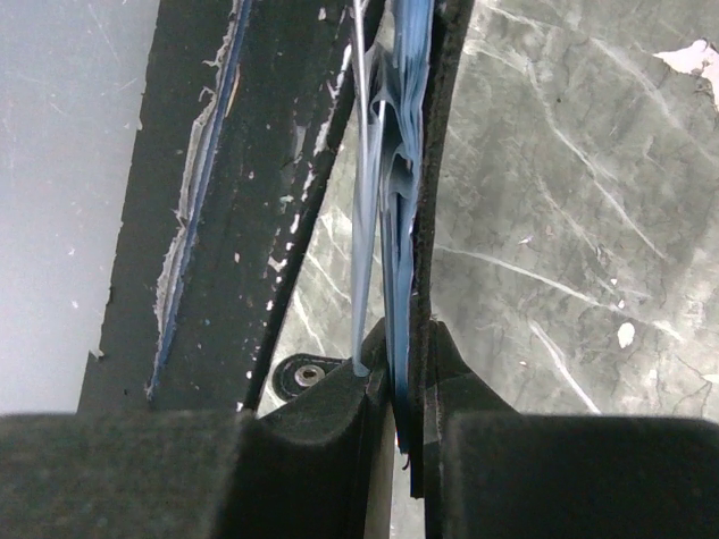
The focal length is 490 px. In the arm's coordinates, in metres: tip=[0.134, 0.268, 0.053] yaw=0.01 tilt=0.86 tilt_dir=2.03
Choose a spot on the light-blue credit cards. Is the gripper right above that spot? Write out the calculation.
Light-blue credit cards: pixel (401, 170)
Where the gripper would land: (470, 306)
Offset right in the image: about 0.027 m, ignoring height (the point only appears left of the landing spot because of the viewpoint)
Offset up in the image: about 0.043 m
Image right, in the arm's axes = (cos(yaw), sin(yaw)) = (cos(0.01), sin(0.01)) = (1.000, 0.010)
Image up, in the arm's axes = (-sin(yaw), cos(yaw)) = (-0.010, 1.000)
Move = offset right * image right + offset up * image up = 0.027 * (1.000, 0.010) + 0.043 * (-0.010, 1.000) = (0.027, 0.043) m
Target = tip + move = (0.134, 0.268) + (0.027, 0.043) = (0.161, 0.311) m
Distance to move = sqrt(0.027^2 + 0.043^2) = 0.051 m
Lined up (within 0.02 m)? 0.051 >= 0.02, so no
